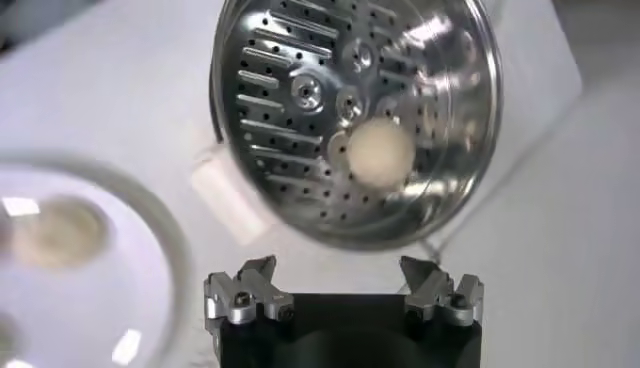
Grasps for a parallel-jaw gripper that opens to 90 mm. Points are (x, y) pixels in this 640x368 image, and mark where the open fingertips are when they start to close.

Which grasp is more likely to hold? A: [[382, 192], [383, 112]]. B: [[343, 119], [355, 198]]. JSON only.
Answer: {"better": "A", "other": "slips"}

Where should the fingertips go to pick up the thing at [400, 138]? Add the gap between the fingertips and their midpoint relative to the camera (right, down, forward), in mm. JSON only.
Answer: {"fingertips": [[374, 111], [377, 193]], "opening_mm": 90, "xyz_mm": [58, -39, 366]}

